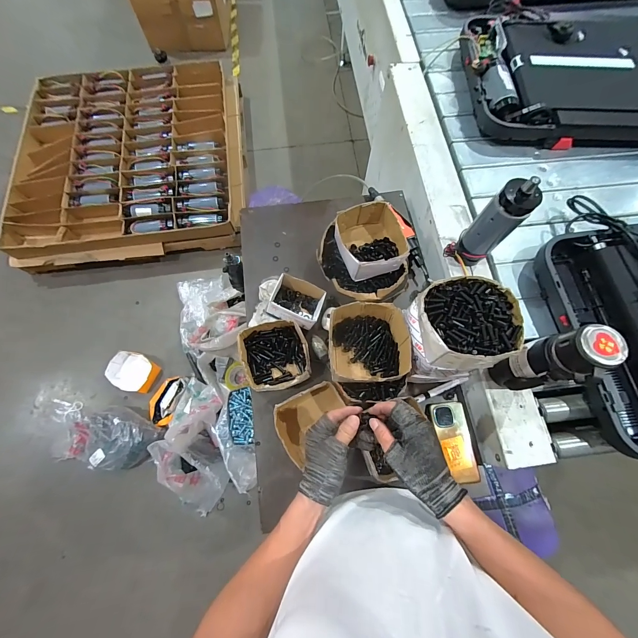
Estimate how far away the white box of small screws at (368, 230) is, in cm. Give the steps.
Opposite edges: (357, 205), (383, 274)
True size across the line of sight ≈ 17.5 cm
Apparent size = sqrt((383 - 357)^2 + (274 - 205)^2) = 74 px
Focal length ≈ 300 px
Distance = focal length * true size / apparent size = 300 * 17.5 / 74 = 70.9 cm
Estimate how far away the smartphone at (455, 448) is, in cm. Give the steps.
Opposite edges: (444, 402), (466, 484)
True size across the line of sight ≈ 18.4 cm
Apparent size = sqrt((466 - 444)^2 + (484 - 402)^2) = 85 px
Distance = focal length * true size / apparent size = 300 * 18.4 / 85 = 64.9 cm
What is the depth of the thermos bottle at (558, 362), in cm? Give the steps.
Opposite edges: (492, 380), (625, 340)
True size across the line of sight ≈ 24.9 cm
Apparent size = sqrt((625 - 492)^2 + (380 - 340)^2) = 139 px
Distance = focal length * true size / apparent size = 300 * 24.9 / 139 = 53.7 cm
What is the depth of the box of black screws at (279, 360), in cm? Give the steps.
Opposite edges: (240, 356), (310, 356)
True size across the line of sight ≈ 16.0 cm
Apparent size = 310 - 240 = 70 px
Distance = focal length * true size / apparent size = 300 * 16.0 / 70 = 68.6 cm
